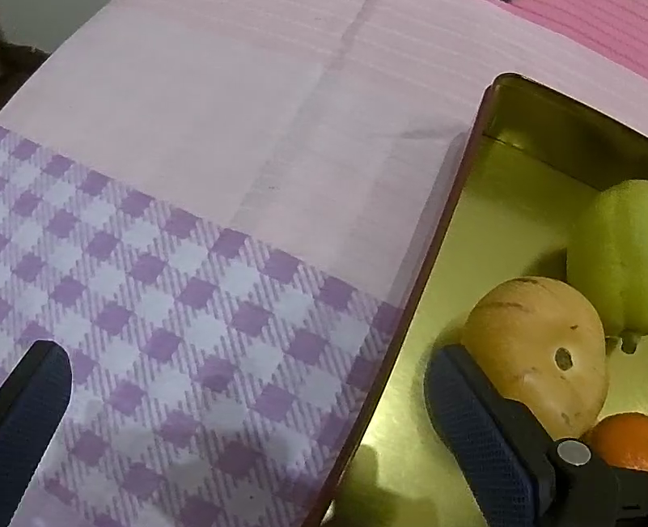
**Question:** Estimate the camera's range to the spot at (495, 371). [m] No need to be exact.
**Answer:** It's 0.16 m away.

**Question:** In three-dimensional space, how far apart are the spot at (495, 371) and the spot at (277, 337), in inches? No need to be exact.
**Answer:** Approximately 3 in.

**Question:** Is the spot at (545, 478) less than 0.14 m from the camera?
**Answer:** Yes.

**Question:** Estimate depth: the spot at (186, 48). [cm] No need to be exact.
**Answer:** Maybe 26 cm.

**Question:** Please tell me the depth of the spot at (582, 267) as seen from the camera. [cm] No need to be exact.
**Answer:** The depth is 19 cm.

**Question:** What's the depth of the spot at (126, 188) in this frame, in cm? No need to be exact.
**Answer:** 22 cm.

